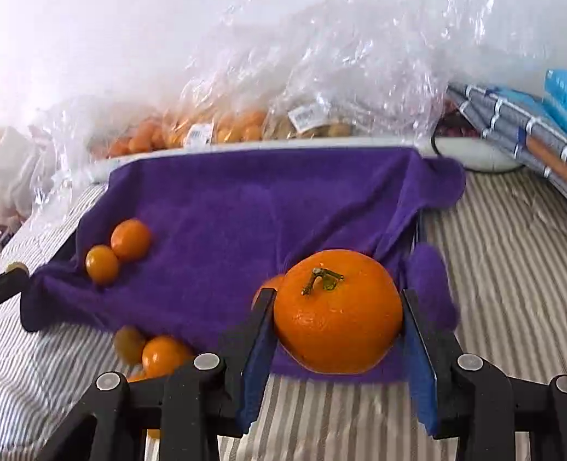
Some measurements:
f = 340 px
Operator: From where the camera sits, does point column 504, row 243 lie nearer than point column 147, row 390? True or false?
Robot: false
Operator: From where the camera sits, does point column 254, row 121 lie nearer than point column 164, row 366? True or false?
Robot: false
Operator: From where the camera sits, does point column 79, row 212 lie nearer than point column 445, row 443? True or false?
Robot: false
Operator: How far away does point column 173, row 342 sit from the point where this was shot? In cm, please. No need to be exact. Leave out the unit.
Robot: 19
